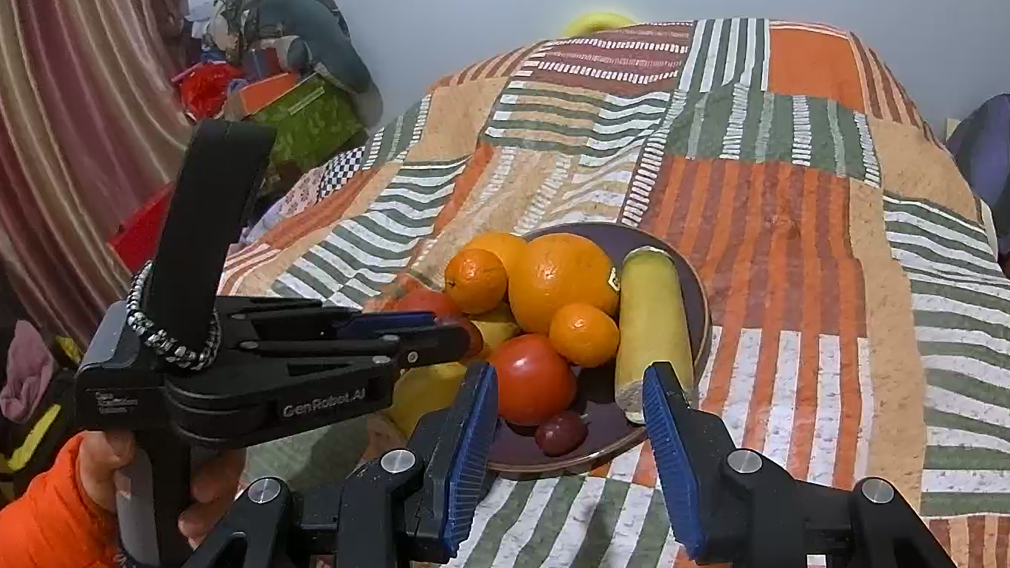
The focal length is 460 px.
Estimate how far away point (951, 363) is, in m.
0.189
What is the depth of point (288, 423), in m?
0.119
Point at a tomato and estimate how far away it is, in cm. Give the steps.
Pixel: (536, 383)
Opposite edges: (505, 342), (550, 416)
Span in pixels = sqrt((550 - 505)**2 + (416 - 342)**2) = 87 px
True span ~ 4.5 cm
Depth = focal length * true span / span in pixels = 460 * 4.5 / 87 = 23.8 cm
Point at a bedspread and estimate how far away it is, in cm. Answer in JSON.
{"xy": [873, 337], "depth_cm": 22.1}
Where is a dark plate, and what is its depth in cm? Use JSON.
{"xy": [516, 454], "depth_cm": 22.1}
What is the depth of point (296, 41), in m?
1.235
